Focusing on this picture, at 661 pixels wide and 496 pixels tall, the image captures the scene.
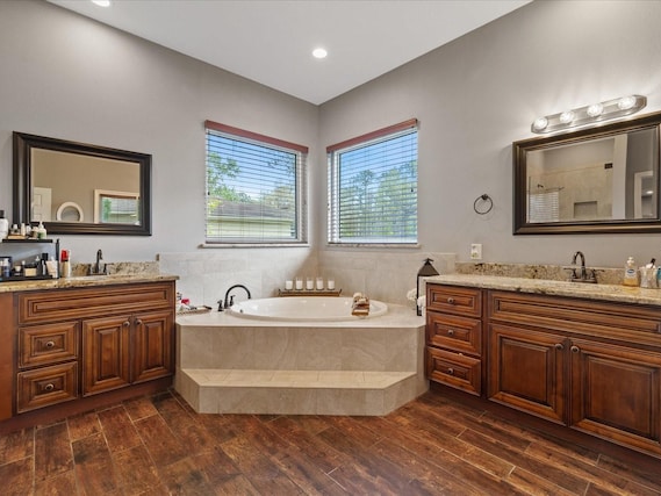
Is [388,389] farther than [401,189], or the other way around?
[401,189]

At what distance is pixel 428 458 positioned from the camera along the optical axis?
5.95ft

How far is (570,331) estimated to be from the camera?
75.2 inches

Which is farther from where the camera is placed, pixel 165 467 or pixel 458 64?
pixel 458 64

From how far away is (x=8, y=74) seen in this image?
2.42 metres

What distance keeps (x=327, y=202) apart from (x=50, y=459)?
321 centimetres

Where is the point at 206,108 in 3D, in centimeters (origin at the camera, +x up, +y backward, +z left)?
(133, -337, 119)

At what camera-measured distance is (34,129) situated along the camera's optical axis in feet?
8.22

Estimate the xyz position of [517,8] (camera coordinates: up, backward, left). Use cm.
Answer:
(181, -264, -142)

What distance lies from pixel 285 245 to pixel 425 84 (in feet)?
7.12

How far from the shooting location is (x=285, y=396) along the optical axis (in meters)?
2.27

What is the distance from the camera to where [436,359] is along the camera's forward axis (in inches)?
99.1

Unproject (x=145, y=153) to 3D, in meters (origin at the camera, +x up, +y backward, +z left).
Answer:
(0.80, -3.00, 1.57)

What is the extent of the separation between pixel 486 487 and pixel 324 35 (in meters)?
3.25

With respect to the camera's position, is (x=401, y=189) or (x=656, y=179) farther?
(x=401, y=189)

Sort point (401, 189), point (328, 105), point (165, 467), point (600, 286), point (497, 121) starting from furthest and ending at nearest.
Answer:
1. point (328, 105)
2. point (401, 189)
3. point (497, 121)
4. point (600, 286)
5. point (165, 467)

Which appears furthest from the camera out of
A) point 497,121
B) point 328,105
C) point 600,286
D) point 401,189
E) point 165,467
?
point 328,105

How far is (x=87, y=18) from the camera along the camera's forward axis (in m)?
2.73

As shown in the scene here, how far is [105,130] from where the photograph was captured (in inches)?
110

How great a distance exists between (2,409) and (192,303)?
140 cm

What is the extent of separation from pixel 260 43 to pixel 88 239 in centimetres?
214

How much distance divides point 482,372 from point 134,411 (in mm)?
2303

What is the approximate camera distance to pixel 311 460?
70.7 inches
